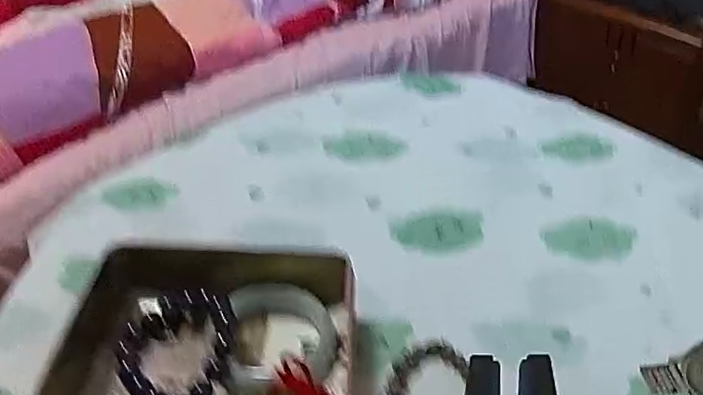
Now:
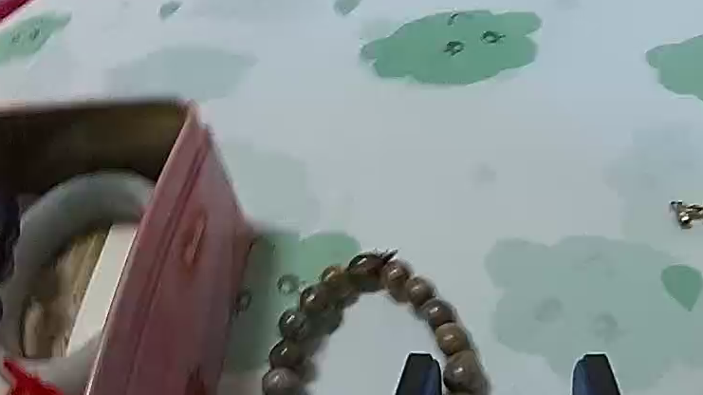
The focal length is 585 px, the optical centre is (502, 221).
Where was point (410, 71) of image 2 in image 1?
[419, 244]
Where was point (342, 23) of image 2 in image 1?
[374, 214]
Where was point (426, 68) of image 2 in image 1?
[427, 243]
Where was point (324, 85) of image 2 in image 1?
[374, 250]
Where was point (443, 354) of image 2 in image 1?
[459, 365]
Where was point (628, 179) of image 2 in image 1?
[533, 294]
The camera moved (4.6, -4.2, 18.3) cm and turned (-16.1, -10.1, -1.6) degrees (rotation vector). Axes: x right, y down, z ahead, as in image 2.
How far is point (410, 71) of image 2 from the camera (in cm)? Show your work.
In image 1: (419, 244)
Lens distortion: small
With the camera's turn undone = (419, 244) rotated by (16.1, 10.1, 1.6) degrees = (524, 76)
Parallax in x = 524 - 410 = 114 px
Pixels from centre = 524 - 502 = 22 px
Depth = (focal length · move right - pixels from centre · move ahead) / parallax = (585 · 4.6 - 22 · 18.3) / 114 = (2691 - 402.6) / 114 = 2288.4 / 114 = 20.1 cm
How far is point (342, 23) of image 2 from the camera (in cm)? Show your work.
In image 1: (374, 214)
Lens distortion: too large to triangulate
Depth ≈ 21.4 cm
